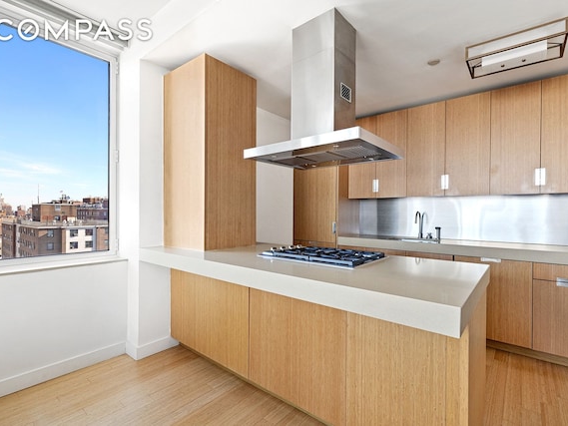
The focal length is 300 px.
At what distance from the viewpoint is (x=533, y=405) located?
182 centimetres

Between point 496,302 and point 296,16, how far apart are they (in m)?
2.77

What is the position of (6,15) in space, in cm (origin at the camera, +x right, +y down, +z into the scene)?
(-195, -139, 215)

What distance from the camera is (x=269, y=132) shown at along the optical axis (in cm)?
357

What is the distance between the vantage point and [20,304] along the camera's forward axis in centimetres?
208

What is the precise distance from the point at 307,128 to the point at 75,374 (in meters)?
2.47

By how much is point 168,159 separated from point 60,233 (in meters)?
1.03

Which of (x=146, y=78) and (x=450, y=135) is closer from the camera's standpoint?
(x=146, y=78)

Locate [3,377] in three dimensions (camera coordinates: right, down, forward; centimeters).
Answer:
(-184, 108, 200)

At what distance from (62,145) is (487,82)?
377cm

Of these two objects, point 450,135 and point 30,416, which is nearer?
point 30,416

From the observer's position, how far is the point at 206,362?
239 centimetres

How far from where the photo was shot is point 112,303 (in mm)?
2530

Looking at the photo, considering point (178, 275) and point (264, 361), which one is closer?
point (264, 361)

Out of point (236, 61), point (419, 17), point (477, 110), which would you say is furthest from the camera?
point (477, 110)

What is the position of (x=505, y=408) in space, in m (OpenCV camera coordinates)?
(1.38, 1.22, 1.79)

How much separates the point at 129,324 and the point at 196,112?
74.2 inches

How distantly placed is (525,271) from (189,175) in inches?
114

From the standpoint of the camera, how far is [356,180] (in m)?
3.78

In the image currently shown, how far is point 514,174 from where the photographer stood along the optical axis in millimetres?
2706

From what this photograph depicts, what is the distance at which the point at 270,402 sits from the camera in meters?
1.88

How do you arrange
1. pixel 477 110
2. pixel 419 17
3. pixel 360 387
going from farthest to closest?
pixel 477 110
pixel 419 17
pixel 360 387

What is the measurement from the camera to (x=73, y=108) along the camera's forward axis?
2507 millimetres
